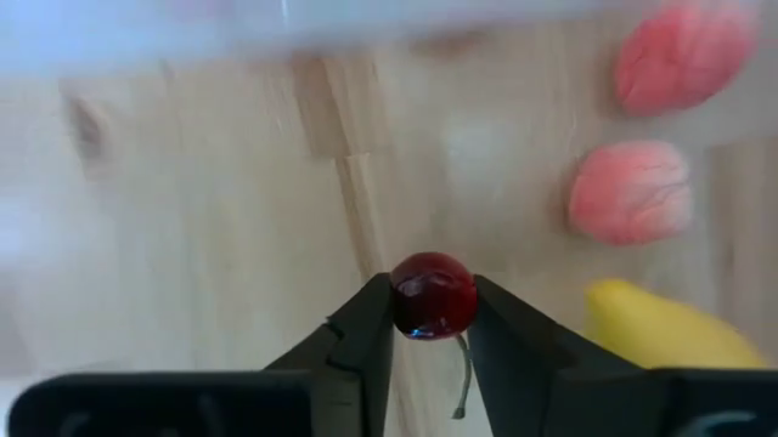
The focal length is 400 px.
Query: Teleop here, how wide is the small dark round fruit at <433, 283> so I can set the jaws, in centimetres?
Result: 1.9 cm
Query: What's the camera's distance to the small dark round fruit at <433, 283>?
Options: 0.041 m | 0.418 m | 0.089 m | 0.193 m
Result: 0.089 m
